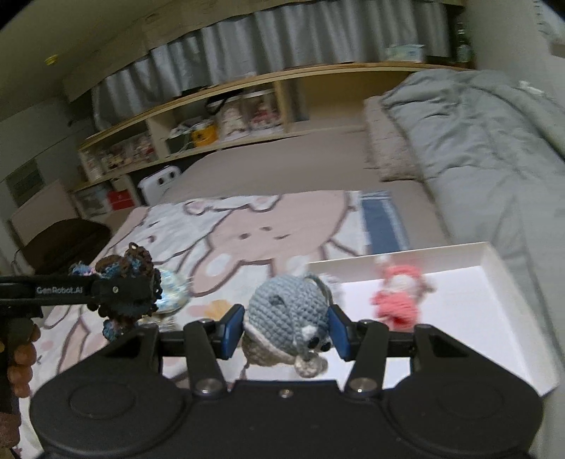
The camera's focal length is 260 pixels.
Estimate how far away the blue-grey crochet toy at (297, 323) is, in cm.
12.5
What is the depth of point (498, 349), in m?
0.25
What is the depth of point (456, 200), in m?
0.45
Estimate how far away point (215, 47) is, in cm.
108.9
